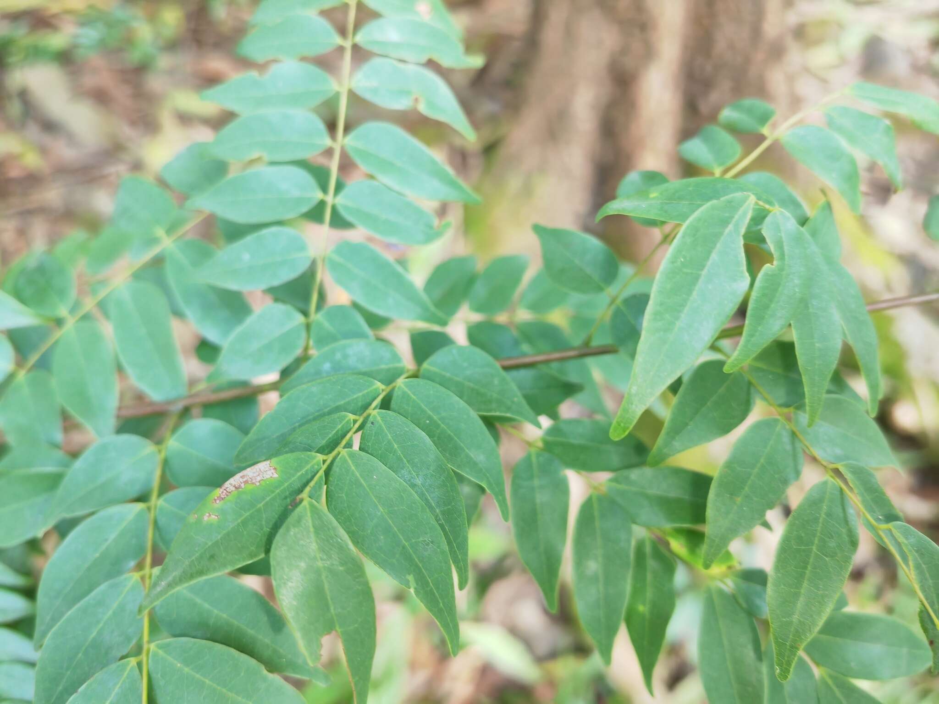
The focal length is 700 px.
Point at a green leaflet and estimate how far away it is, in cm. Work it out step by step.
Pixel: (686, 302)
Endpoints: (618, 437), (742, 195)
Size in pixels = √((742 - 618)² + (437 - 195)²) = 272 px
Actual size ≈ 6.0 cm
Depth = focal length × actual size / size in pixels = 700 × 6.0 / 272 = 15.4 cm
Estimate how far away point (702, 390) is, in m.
0.196
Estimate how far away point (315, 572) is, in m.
0.156
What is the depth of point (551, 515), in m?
0.215
